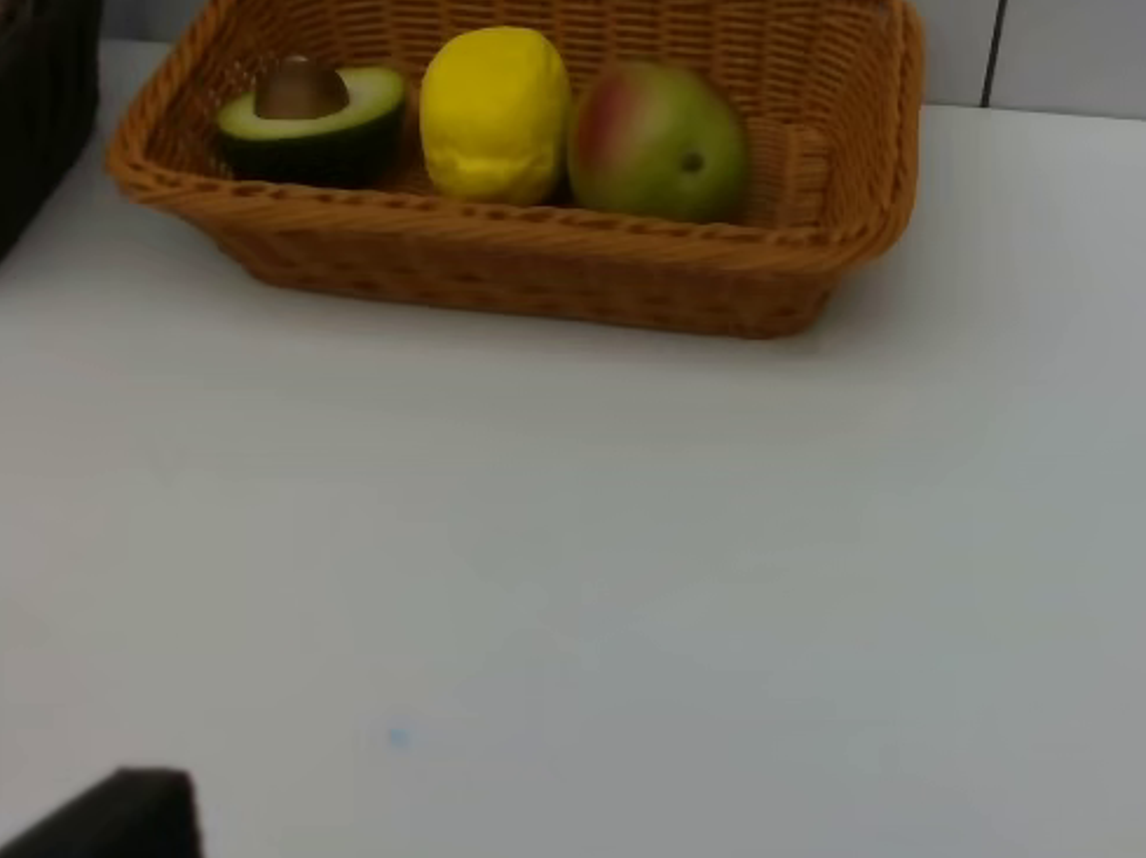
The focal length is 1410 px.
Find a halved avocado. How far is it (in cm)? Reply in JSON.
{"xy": [345, 148], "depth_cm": 54.5}
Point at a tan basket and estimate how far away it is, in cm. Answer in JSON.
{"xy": [814, 57], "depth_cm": 60.4}
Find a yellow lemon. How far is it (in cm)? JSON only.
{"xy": [498, 97], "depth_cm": 51.5}
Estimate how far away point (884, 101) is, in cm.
53.9
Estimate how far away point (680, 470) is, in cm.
48.6
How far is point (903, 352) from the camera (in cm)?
53.2
